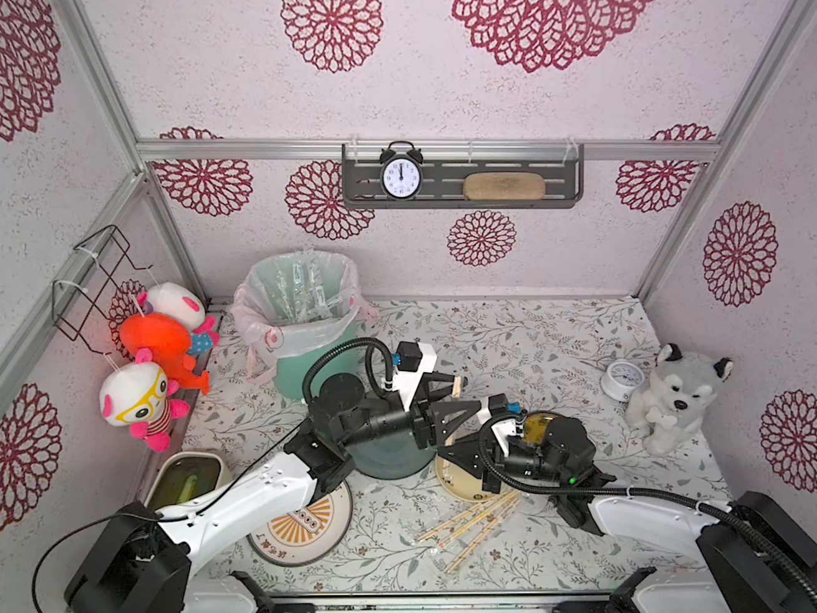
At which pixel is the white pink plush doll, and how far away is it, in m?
(203, 329), 1.030 m
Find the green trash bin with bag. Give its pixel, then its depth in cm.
(290, 300), 94.4 cm
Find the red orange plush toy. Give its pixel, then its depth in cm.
(179, 363), 98.2 cm
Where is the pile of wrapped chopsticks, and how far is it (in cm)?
(450, 539), 84.5 cm
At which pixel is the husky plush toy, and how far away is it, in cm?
(670, 406), 85.6 cm
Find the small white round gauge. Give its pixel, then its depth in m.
(621, 378), 1.031 m
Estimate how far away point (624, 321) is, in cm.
119.7
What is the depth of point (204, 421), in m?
1.009
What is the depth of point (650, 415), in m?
0.928
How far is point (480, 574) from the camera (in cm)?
81.2
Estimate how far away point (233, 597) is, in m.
0.604
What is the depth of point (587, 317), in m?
1.202
